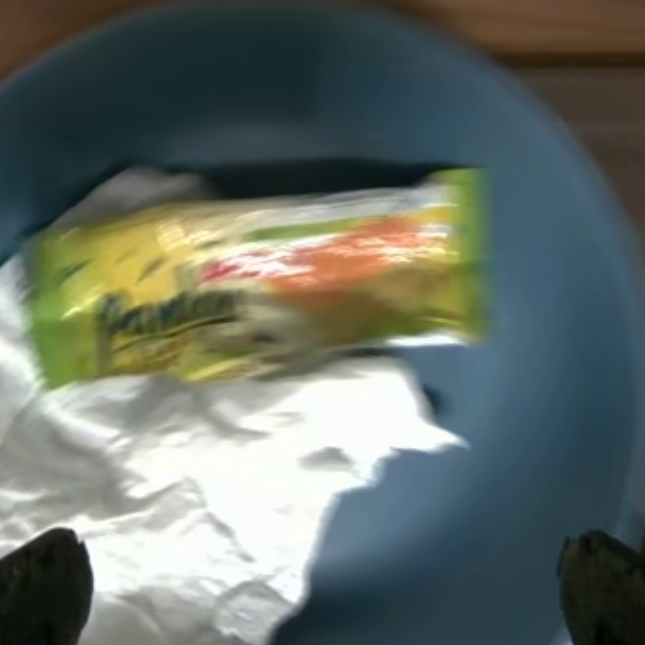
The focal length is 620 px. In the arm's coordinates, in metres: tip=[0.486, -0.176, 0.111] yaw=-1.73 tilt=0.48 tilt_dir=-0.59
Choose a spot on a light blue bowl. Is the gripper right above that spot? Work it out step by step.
Light blue bowl: at (193, 86)
Spot straight below the gripper: (260, 461)
Error right in the picture ≈ -0.019 m
Error up in the picture ≈ 0.101 m
Picture right, in the arm's axes = (cos(yaw), sin(yaw)) = (cos(-1.73), sin(-1.73)) = (-0.159, -0.987)
Picture up, in the arm's axes = (-sin(yaw), cos(yaw)) = (0.987, -0.159)
Move = error right × picture right + error up × picture up = -0.019 × (-0.159, -0.987) + 0.101 × (0.987, -0.159) = (0.103, 0.003) m
Target = tip + move = (0.486, -0.176) + (0.103, 0.003) = (0.589, -0.173) m
Length of the move = √(0.103² + 0.003²) = 0.103 m
Lined up (within 0.02 m)? 0.103 ≥ 0.02, so no
